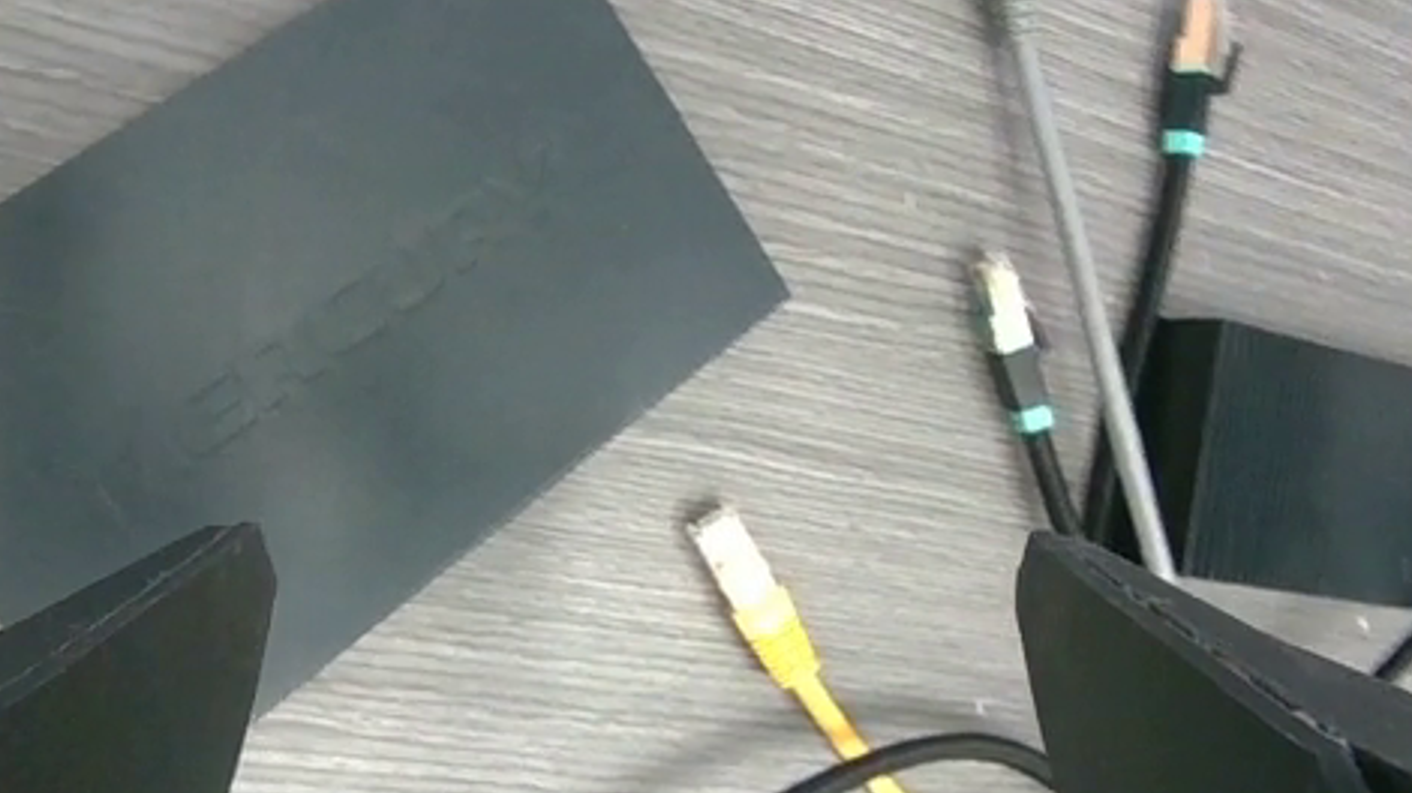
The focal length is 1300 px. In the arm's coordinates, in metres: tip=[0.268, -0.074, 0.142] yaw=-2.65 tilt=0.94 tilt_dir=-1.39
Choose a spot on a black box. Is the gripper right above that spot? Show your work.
Black box: pixel (1359, 473)
Where the gripper would land: (428, 507)
Offset right in the picture ≈ 0.251 m
Offset up in the picture ≈ 0.002 m
Picture right, in the arm's axes = (cos(yaw), sin(yaw)) = (cos(-2.65), sin(-2.65)) = (-0.882, -0.472)
Picture up, in the arm's axes = (-sin(yaw), cos(yaw)) = (0.472, -0.882)
Move = offset right * picture right + offset up * picture up = 0.251 * (-0.882, -0.472) + 0.002 * (0.472, -0.882) = (-0.220, -0.120) m
Goal = tip + move = (0.268, -0.074) + (-0.220, -0.120) = (0.048, -0.194) m
Length of the move = sqrt((-0.220)^2 + (-0.120)^2) = 0.251 m
Lined up (within 0.02 m)? 0.251 >= 0.02, so no
